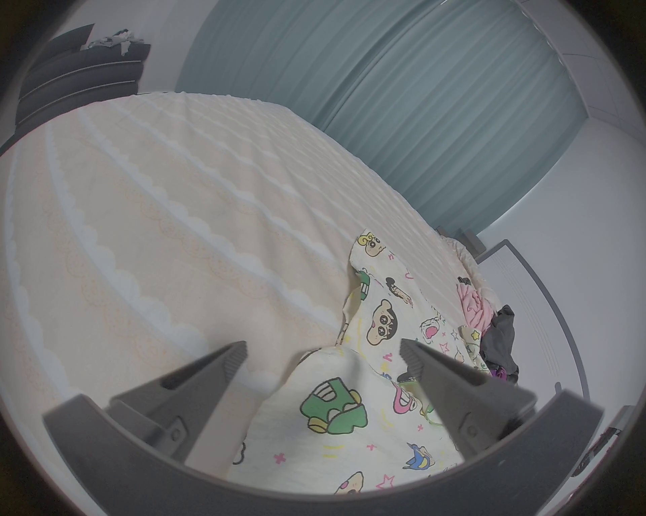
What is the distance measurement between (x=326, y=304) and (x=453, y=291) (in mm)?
555

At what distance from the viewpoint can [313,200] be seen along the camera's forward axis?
0.887ft

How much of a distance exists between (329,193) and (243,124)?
27.1cm

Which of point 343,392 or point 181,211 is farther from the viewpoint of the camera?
point 181,211

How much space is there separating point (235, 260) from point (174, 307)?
60mm

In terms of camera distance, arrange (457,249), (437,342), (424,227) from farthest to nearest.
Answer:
(457,249) → (424,227) → (437,342)

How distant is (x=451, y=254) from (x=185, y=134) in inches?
50.31

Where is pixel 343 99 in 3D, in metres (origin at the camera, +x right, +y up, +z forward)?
(0.149, 1.114, 0.955)

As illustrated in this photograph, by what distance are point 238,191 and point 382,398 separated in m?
0.248

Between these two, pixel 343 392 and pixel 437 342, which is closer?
pixel 343 392

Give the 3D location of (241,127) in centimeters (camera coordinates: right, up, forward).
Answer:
(-17.5, 28.4, 30.4)

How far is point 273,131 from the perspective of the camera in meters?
0.392

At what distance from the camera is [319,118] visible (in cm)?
107.2

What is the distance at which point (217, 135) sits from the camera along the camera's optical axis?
23.3 cm

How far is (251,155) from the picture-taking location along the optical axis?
0.252 metres

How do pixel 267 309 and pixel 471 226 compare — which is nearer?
pixel 267 309

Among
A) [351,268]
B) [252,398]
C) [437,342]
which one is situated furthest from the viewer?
[437,342]

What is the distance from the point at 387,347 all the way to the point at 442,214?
1.711m

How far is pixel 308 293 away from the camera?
0.157 meters

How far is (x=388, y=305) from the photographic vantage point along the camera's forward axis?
193 millimetres

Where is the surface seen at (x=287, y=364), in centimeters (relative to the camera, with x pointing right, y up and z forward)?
(-2.4, -7.5, 10.9)

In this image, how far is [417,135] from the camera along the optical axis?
1.012 metres

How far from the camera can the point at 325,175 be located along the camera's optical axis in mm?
387
